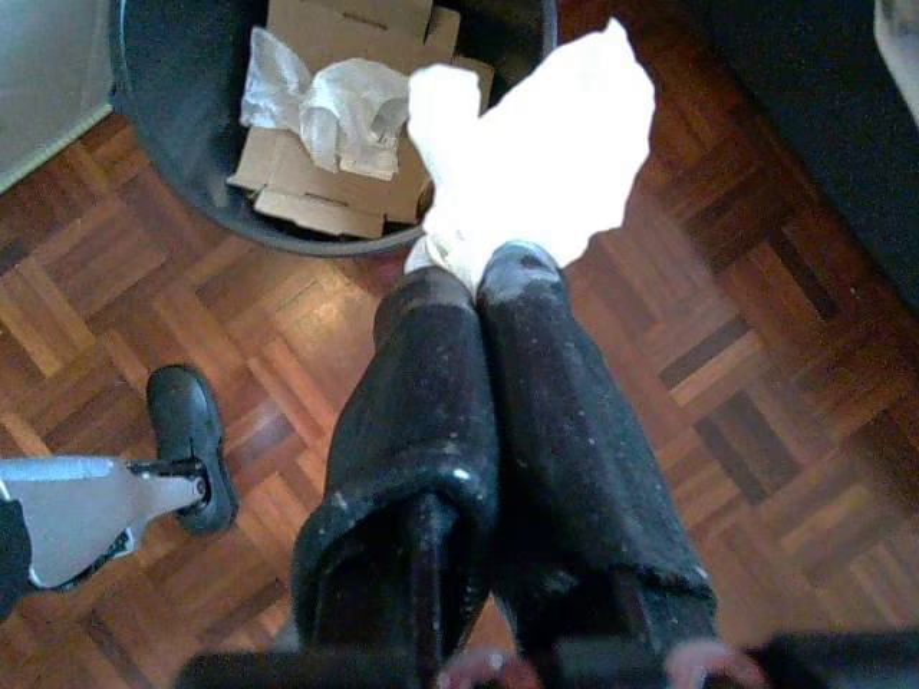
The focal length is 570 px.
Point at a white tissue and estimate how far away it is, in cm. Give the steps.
Location: (540, 171)
Opposite edges: (517, 85), (563, 264)
Apparent size = sqrt((563 - 517)^2 + (264 - 85)^2) = 185 px
Actual size ≈ 3.5 cm
Distance from the camera = focal length * actual size / apparent size = 570 * 3.5 / 185 = 10.8 cm
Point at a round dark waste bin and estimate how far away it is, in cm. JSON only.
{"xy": [180, 50], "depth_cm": 43.4}
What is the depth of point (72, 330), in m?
0.666
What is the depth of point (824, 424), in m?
0.663
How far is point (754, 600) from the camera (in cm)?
66.7
